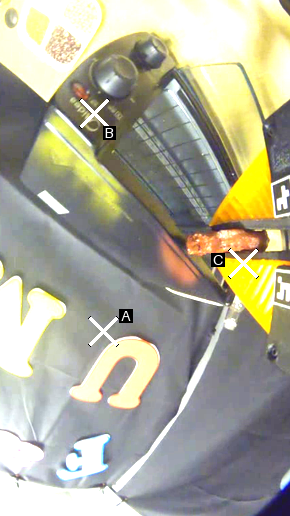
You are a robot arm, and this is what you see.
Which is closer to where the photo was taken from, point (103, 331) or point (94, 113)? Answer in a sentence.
It looks like point (94, 113) is nearer.
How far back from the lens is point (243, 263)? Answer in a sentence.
It's 10.4 cm away.
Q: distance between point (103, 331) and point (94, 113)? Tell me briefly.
Looks like 58.9 cm.
